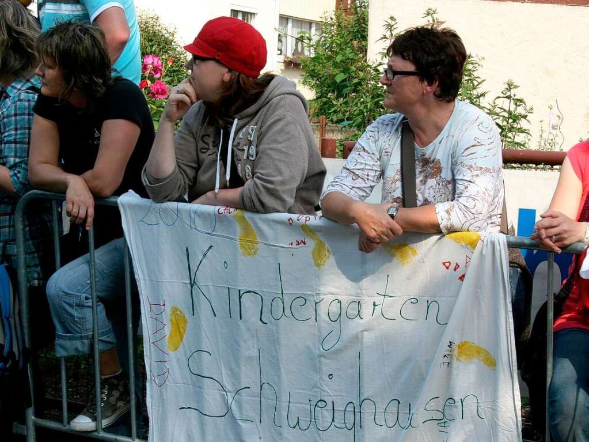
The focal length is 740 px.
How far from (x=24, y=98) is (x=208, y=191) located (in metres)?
1.13

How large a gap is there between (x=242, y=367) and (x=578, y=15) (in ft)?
29.3

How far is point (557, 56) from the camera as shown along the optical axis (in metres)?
10.4

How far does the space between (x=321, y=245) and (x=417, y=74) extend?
810 mm

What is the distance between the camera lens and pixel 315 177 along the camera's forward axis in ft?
11.6

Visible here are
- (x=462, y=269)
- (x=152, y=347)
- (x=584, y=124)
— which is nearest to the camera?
(x=462, y=269)

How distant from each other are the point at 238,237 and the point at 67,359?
2.33 meters

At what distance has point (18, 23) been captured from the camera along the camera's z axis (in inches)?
153

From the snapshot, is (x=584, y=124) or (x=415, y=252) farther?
(x=584, y=124)

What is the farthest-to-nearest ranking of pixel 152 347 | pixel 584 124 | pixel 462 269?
pixel 584 124, pixel 152 347, pixel 462 269

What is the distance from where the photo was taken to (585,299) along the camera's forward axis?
2.88 m

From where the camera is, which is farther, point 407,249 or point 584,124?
point 584,124

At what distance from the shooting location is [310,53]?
13.5m

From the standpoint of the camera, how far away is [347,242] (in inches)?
118

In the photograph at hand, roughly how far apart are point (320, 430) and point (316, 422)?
0.12 ft

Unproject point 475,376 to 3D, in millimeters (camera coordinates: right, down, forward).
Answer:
(702, 602, 2848)

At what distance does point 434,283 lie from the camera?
9.43 feet

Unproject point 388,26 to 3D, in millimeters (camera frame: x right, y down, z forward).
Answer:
(955, -1981, 7484)

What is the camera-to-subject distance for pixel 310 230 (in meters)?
3.06

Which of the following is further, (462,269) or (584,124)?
(584,124)

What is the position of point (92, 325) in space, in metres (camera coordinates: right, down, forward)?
(-0.95, 0.49, 3.45)

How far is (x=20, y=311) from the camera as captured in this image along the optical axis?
374cm

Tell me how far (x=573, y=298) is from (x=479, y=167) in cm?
66
